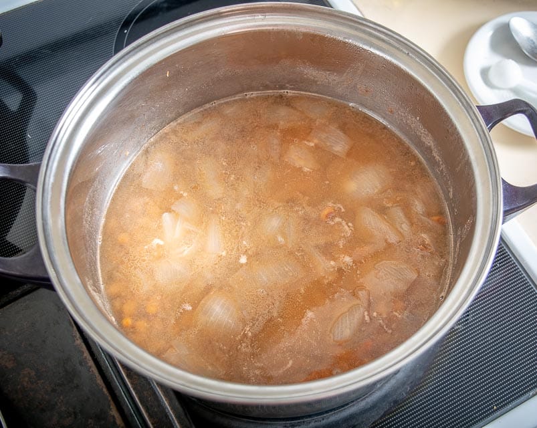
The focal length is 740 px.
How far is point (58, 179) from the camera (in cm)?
43.1
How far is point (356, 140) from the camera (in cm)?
51.7
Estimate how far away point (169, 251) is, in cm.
48.1
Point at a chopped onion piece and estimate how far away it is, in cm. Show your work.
Location: (273, 273)
Edge pixels: (244, 278), (301, 269)
Span in the image = √((301 - 244)² + (278 - 269)²) = 58 px
True span ≈ 3.7 cm
Distance = focal length × true span / span in the image = 740 × 3.7 / 58 = 47.2 cm
